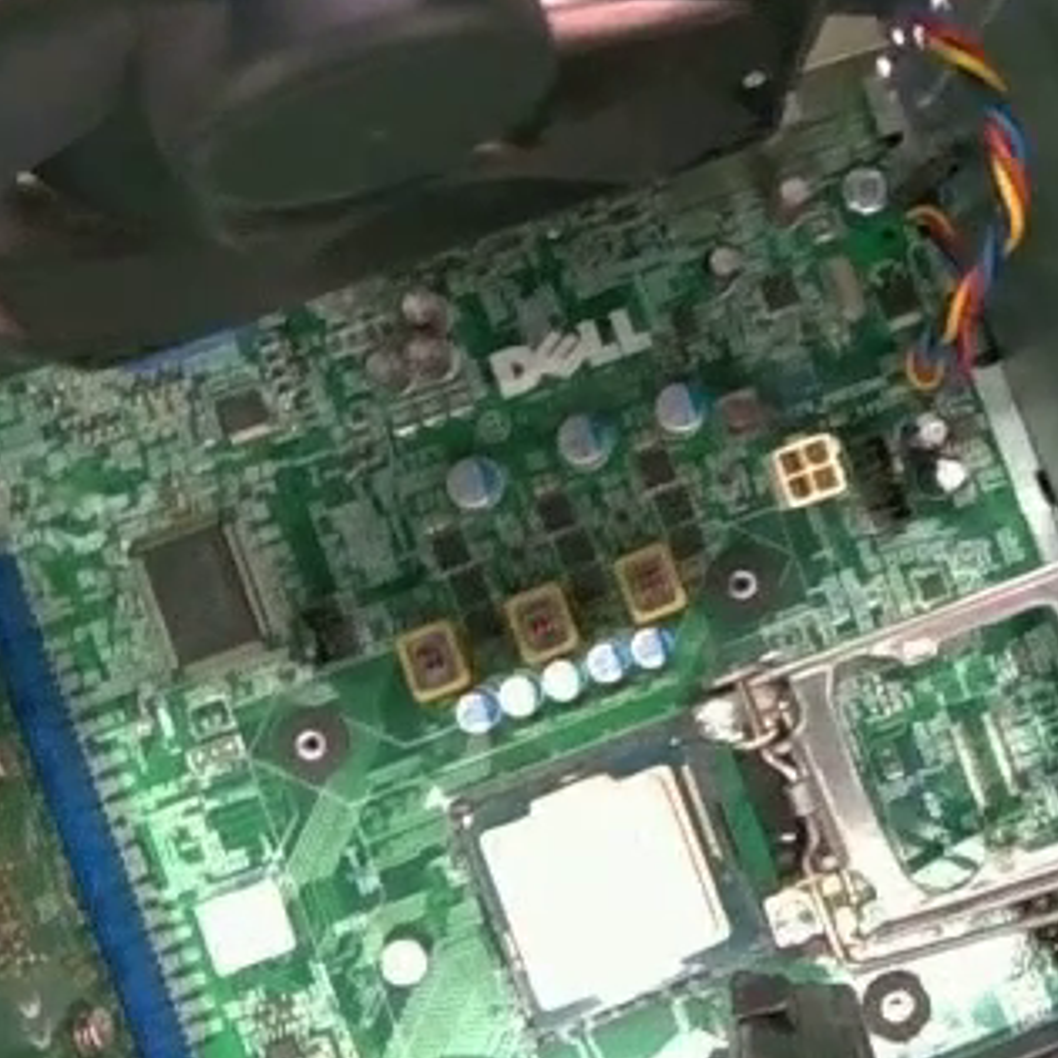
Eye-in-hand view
(1) Is the cpu small enough across to fit a 1 cm opening? Answer yes or no.
Solution: no
(2) Distance, the board at pixel (350, 653) to the cpu at pixel (599, 885)?
Solution: 6 cm
